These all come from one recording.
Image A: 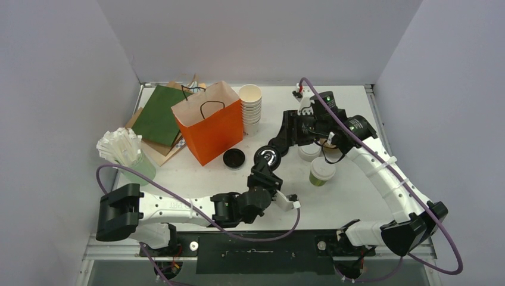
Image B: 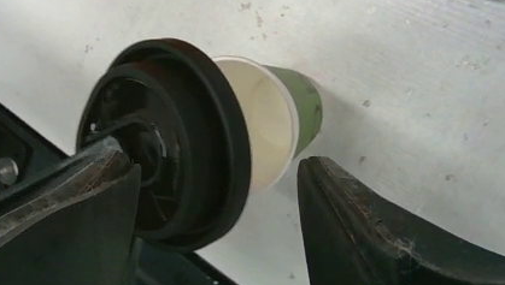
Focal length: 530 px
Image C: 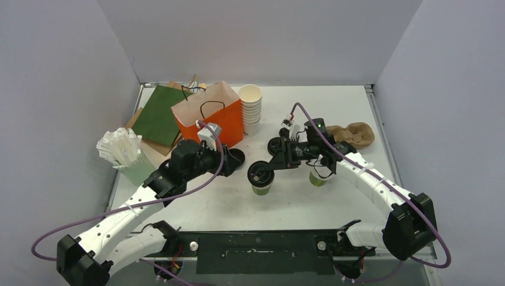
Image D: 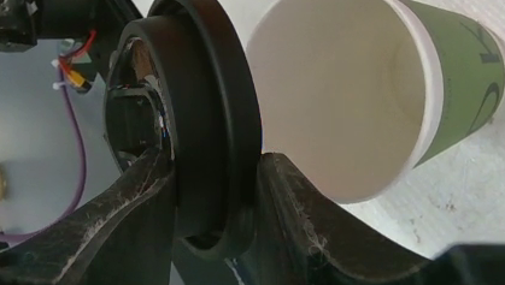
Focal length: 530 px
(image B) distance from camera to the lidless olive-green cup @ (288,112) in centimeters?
Around 30.8 centimetres.
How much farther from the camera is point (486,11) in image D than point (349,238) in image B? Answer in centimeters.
16.7 centimetres.
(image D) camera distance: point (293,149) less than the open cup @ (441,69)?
No.
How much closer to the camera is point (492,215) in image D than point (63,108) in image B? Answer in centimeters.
24.1 centimetres.
